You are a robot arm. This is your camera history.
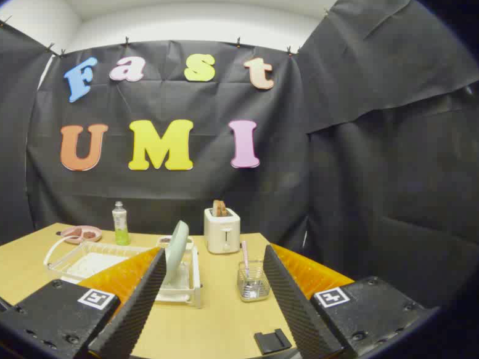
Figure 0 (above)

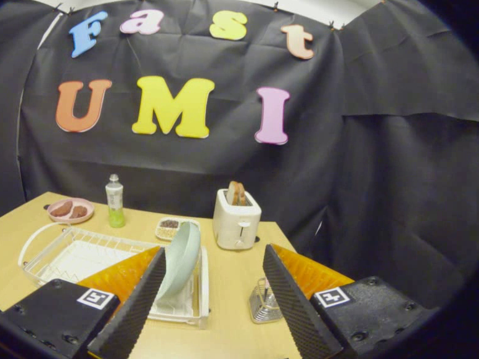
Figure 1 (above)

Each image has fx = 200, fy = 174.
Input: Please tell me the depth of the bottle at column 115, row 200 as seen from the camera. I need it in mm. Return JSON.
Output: {"result_mm": 582}
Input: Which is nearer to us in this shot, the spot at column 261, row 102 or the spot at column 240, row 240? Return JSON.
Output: {"result": "spot at column 240, row 240"}
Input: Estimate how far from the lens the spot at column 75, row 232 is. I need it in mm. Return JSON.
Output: {"result_mm": 423}
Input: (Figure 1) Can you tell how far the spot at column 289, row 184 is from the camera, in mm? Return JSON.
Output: {"result_mm": 1003}
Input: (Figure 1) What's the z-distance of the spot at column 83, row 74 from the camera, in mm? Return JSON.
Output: {"result_mm": 598}
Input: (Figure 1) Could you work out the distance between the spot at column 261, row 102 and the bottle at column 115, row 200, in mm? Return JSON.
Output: {"result_mm": 779}
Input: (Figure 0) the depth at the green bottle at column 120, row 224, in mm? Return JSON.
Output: {"result_mm": 692}
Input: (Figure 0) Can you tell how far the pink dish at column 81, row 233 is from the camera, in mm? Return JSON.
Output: {"result_mm": 662}
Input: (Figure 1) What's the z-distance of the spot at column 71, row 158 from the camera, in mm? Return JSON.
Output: {"result_mm": 697}
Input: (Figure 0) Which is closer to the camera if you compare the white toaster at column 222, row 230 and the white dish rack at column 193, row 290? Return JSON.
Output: {"result": "white dish rack"}
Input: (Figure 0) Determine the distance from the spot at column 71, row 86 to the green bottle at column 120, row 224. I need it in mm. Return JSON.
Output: {"result_mm": 1043}
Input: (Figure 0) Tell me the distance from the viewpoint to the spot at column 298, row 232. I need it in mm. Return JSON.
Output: {"result_mm": 1193}
